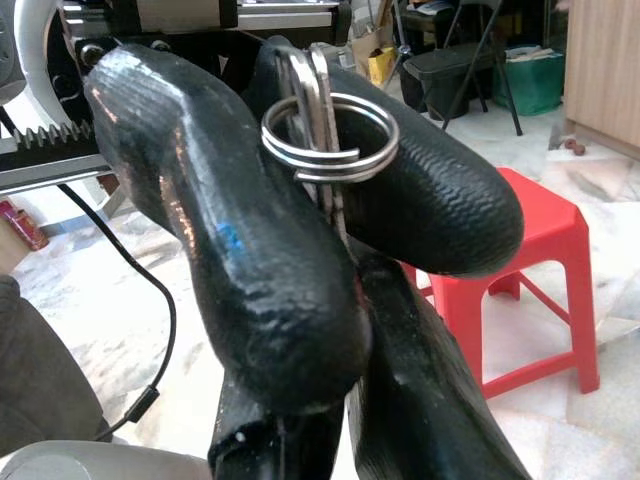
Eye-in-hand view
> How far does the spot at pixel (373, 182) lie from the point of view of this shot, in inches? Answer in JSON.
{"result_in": 2.5}
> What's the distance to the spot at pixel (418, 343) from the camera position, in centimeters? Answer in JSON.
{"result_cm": 6.2}
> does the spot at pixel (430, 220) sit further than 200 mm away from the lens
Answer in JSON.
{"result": false}
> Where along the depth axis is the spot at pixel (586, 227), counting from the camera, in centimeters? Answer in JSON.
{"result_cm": 66.7}
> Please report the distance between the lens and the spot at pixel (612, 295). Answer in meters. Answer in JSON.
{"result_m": 0.995}
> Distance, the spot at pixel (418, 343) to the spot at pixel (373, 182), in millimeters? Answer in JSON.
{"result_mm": 26}
